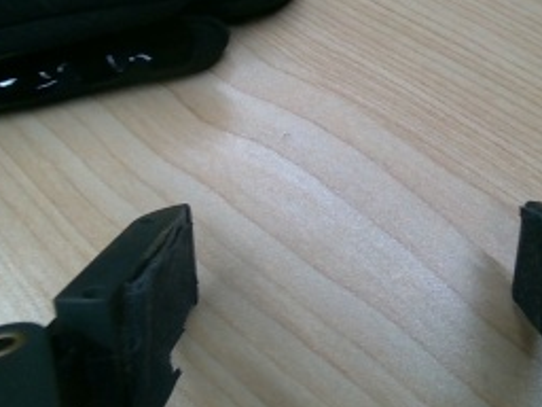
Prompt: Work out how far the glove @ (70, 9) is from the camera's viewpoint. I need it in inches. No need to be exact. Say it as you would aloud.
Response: five inches

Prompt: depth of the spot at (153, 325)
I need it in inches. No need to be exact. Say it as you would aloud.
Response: three inches

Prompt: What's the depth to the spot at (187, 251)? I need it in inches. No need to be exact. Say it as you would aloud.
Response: three inches

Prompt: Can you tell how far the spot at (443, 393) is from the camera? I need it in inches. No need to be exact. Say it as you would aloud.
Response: four inches

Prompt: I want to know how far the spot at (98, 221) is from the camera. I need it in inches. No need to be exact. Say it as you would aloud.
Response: five inches

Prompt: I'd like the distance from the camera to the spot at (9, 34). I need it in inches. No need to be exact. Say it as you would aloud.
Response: five inches

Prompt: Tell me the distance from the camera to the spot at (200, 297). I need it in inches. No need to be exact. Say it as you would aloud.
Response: four inches

